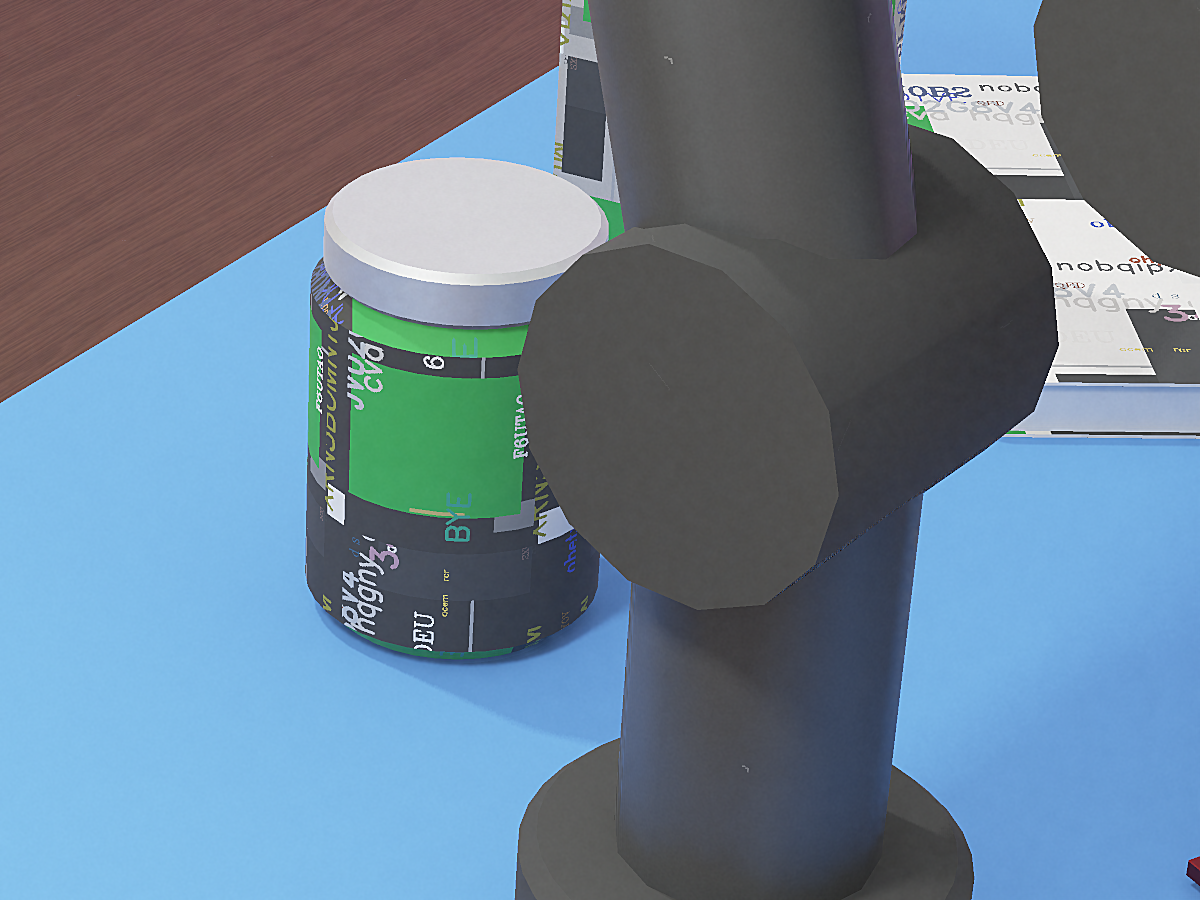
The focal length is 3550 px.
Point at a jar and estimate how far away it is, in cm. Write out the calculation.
Location: (439, 409)
Opposite edges: (448, 658), (462, 158)
Apparent size = sqrt((462 - 448)^2 + (658 - 158)^2) = 500 px
Real size ≈ 12.7 cm
Depth = focal length * real size / apparent size = 3550 * 12.7 / 500 = 90.2 cm
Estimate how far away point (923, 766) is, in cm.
87.6
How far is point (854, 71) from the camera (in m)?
0.68
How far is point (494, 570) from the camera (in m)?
0.89
